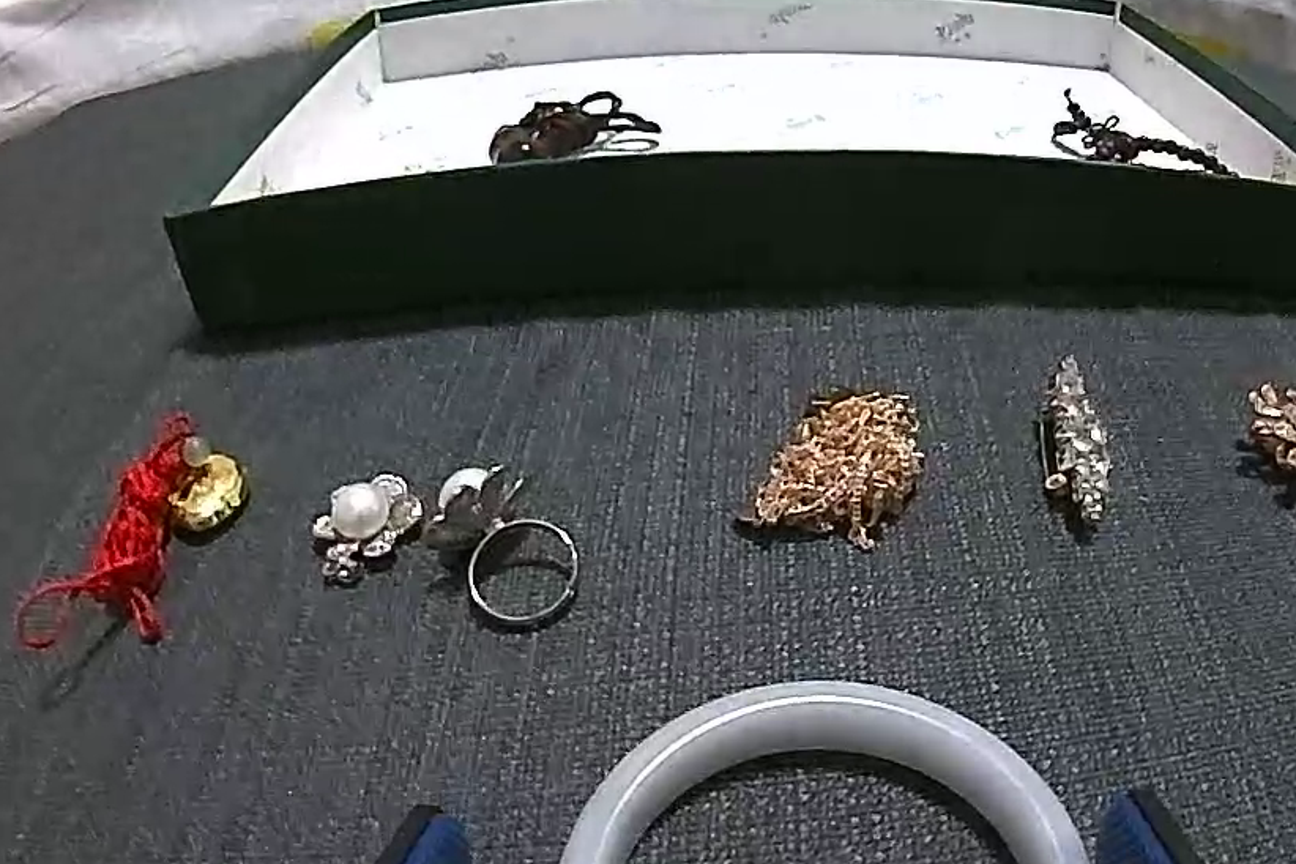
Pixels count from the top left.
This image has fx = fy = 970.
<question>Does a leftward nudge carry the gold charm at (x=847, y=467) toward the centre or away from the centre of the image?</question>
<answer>Toward the centre</answer>
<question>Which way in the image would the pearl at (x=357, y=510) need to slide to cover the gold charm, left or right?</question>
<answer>Right</answer>
